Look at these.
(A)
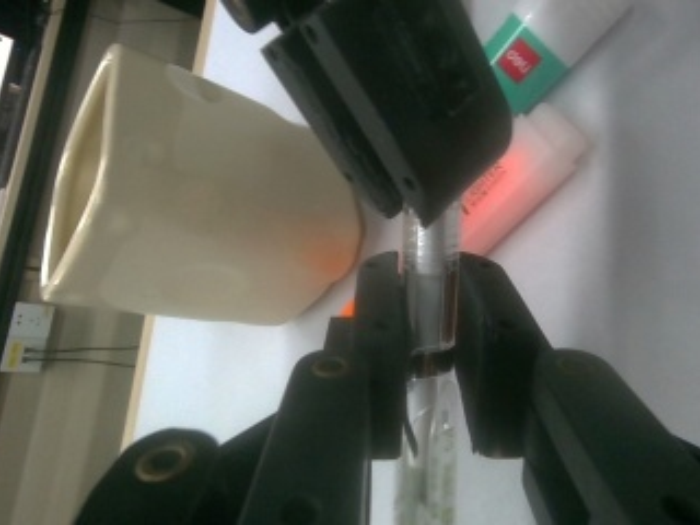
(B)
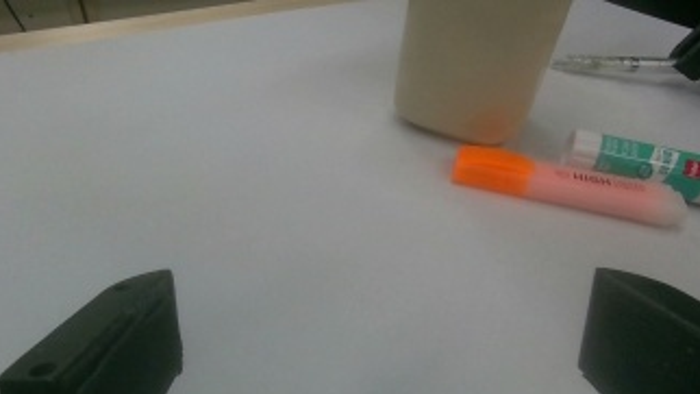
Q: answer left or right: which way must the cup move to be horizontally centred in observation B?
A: left
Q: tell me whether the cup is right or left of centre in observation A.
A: left
